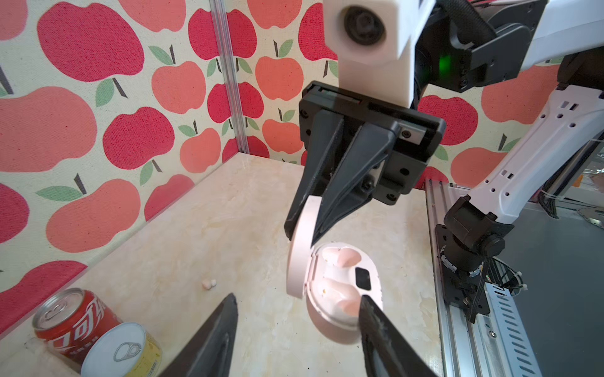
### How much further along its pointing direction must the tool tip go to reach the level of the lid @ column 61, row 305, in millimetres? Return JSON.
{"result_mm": 130}

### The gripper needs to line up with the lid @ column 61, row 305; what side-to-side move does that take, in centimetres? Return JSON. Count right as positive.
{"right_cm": -33.1}

